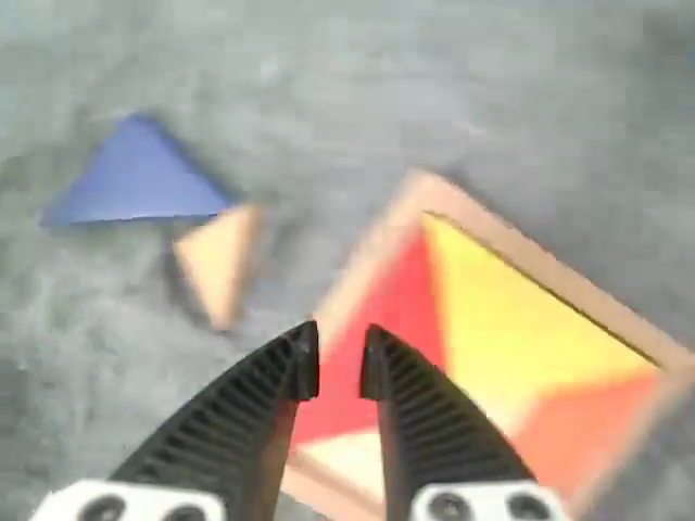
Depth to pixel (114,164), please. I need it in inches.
6 inches
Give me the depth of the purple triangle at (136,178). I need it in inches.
6 inches
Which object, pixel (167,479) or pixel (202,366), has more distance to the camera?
pixel (202,366)
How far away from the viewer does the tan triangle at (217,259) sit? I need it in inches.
6 inches
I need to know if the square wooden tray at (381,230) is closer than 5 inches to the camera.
no
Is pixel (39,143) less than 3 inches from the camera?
no
